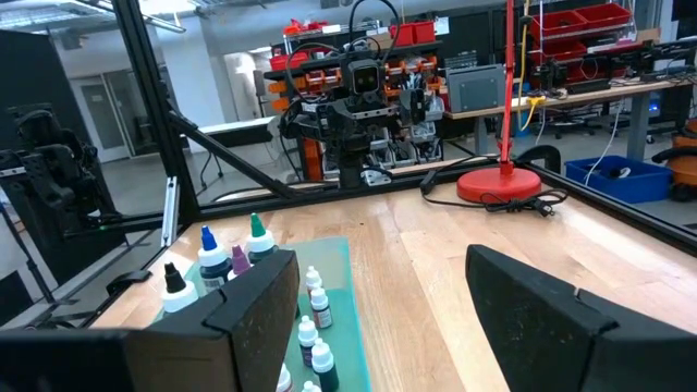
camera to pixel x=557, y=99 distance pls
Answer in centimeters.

212.0 cm

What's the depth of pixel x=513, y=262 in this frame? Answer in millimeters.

90 mm

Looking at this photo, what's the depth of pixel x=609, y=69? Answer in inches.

120.8 in

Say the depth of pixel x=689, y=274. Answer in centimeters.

35.7 cm

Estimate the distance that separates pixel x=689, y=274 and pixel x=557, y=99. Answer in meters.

2.096 m

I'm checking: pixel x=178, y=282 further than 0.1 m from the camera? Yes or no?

yes

